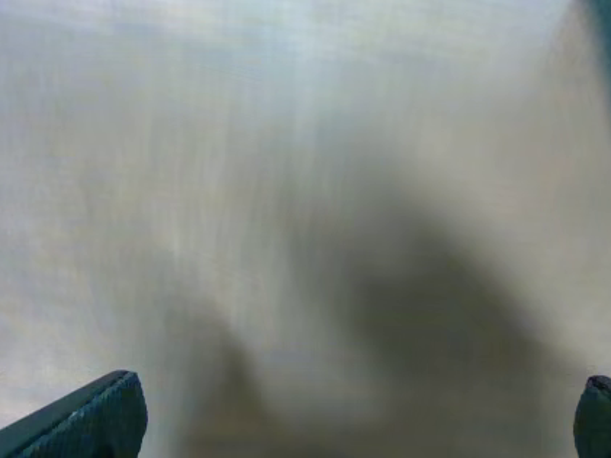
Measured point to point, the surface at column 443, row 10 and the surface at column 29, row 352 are 9.1 inches apart.
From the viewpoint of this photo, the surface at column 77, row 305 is 6.2 inches away.
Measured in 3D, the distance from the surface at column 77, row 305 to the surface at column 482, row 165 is 6.1 inches.
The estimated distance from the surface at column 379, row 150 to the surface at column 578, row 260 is 3.4 inches.
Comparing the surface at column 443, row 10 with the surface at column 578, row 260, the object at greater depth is the surface at column 443, row 10.
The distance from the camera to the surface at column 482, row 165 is 7.3 inches.
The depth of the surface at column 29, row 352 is 5.9 inches.
